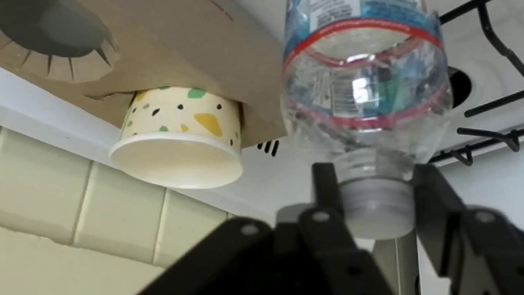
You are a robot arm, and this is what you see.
Q: What 3D move in camera directions (left/right, up/down, forward/back) takes the cardboard box at 134,32 to the position of the coffee cup at 184,118?
(A) right 0.020 meters; down 0.045 meters; forward 0.035 meters (B) right 0.020 meters; up 0.045 meters; forward 0.035 meters (C) left 0.020 meters; down 0.045 meters; forward 0.035 meters (D) left 0.020 meters; up 0.045 meters; forward 0.035 meters
A: A
Q: Does the coffee cup measure wider than 0.05 meters?
(A) Yes (B) No
A: A
